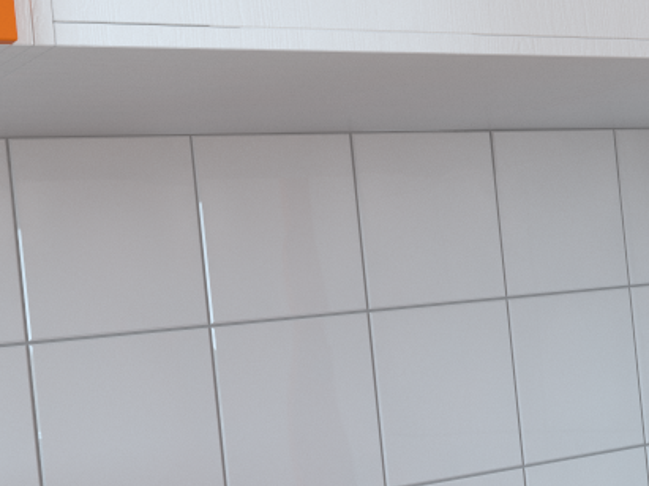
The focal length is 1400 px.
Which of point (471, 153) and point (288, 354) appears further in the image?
point (471, 153)

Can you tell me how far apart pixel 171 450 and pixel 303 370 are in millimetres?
167

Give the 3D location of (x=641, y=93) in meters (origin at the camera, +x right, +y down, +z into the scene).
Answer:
(0.31, -0.15, 1.41)

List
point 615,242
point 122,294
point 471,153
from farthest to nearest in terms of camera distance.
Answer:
point 615,242, point 471,153, point 122,294

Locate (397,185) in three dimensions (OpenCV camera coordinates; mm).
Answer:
(76, -60, 1482)

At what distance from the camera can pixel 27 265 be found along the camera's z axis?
125cm

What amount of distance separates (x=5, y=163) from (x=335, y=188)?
35 cm

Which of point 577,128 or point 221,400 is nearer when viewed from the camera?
point 221,400

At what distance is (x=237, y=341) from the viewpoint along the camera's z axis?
136 centimetres

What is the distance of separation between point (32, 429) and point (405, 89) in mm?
446

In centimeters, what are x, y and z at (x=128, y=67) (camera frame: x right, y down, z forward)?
(-14, -13, 100)

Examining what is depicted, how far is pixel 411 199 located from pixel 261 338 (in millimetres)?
239

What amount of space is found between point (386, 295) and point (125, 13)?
23.4 inches

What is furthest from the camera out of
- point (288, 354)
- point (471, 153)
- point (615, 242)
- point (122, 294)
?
point (615, 242)

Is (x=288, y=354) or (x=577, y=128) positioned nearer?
(x=288, y=354)

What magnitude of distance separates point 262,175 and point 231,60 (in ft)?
1.24

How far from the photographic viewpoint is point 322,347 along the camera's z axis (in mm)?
1410

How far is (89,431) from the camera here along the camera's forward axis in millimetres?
1262

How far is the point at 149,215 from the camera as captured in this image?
1319mm

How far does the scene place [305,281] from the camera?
1.41 metres

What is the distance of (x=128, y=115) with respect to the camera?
1.21m

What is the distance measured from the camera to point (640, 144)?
5.53 ft

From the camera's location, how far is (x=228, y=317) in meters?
1.35
